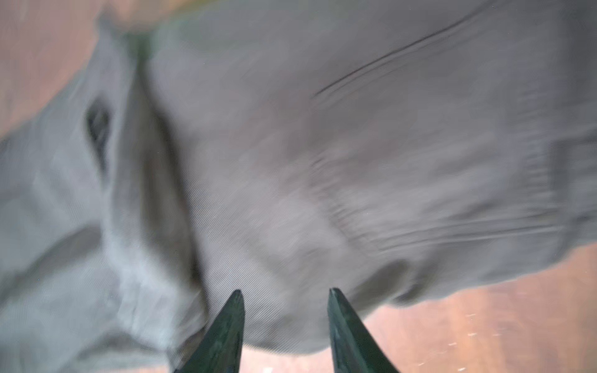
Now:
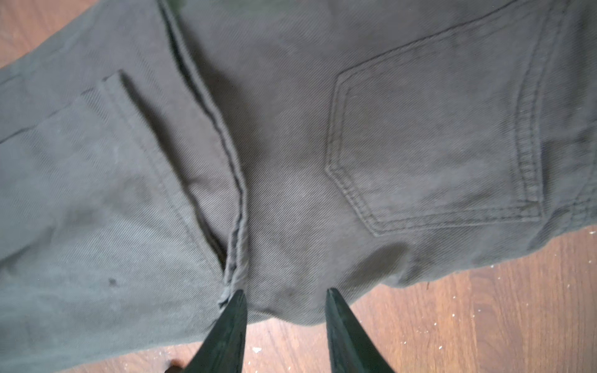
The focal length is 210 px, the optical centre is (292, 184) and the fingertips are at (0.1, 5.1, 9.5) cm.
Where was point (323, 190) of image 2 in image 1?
[315, 211]
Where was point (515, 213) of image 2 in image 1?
[527, 224]
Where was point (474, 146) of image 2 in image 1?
[470, 154]
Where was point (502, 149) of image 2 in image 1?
[503, 155]
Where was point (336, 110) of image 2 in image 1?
[316, 131]
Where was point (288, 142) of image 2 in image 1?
[270, 168]
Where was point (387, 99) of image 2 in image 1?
[369, 114]
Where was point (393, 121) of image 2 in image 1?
[378, 135]
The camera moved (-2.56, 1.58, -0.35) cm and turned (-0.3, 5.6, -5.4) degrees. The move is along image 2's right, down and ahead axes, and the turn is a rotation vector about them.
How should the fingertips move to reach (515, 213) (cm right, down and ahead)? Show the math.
Match in image 1: (527, 224)
Lens distortion: small
Corrected for the turn = (527, 224) rotated by (0.3, -5.6, 5.4) degrees = (481, 238)
Disparity in x = 481 - 515 = -34 px
Pixels from centre = 481 - 292 = 189 px
Depth = (focal length × move right - pixels from centre × move ahead) / disparity = (210 × (-2.56) - 189 × (-0.35)) / (-34) = (-537.6 - (-66.15)) / (-34) = -471.45 / (-34) = 13.9 cm
Right of the camera ≈ 14.9 cm
Down from the camera ≈ 1.8 cm
Offset = (right, down, depth) - fingertips = (14.9, 1.8, 13.9) - (0.1, 5.1, 9.5) = (14.8, -3.3, 4.4) cm
Would the fingertips close on that exact spot? no
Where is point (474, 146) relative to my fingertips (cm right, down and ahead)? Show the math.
Match in image 1: (470, 154)
Lens distortion: small
Corrected for the turn = (470, 154) rotated by (0.3, -5.6, 5.4) degrees = (439, 170)
Disparity in x = 439 - 474 = -35 px
Pixels from centre = 439 - 292 = 147 px
Depth = (focal length × move right - pixels from centre × move ahead) / disparity = (210 × (-2.56) - 147 × (-0.35)) / (-35) = (-537.6 - (-51.45)) / (-35) = -486.15 / (-35) = 13.9 cm
Right of the camera = (x - centre x) × depth / focal length = (474 - 292) × 13.9 / 210 = 12.0 cm
Down from the camera = (y - centre y) × depth / focal length = (146 - 184) × 13.9 / 210 = -2.5 cm
Offset = (right, down, depth) - fingertips = (12.0, -2.5, 13.9) - (0.1, 5.1, 9.5) = (11.9, -7.6, 4.4) cm
Would the fingertips close on that exact spot? no
